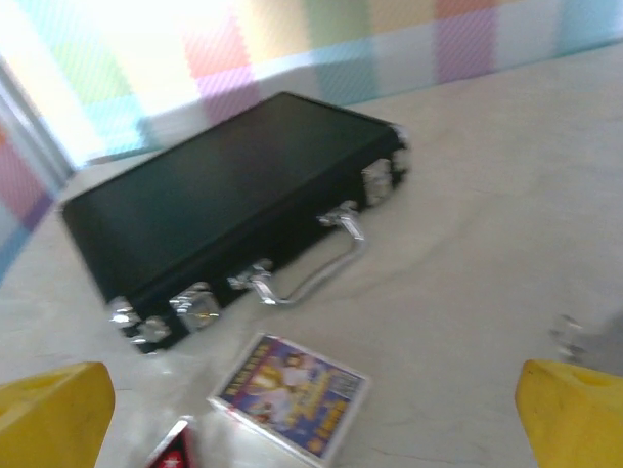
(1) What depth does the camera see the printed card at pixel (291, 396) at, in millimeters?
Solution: 248
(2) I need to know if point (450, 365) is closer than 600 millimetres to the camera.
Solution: yep
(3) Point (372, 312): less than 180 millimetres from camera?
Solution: nope
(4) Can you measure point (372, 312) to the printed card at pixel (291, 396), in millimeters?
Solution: 92
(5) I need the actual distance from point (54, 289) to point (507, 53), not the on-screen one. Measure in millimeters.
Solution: 664
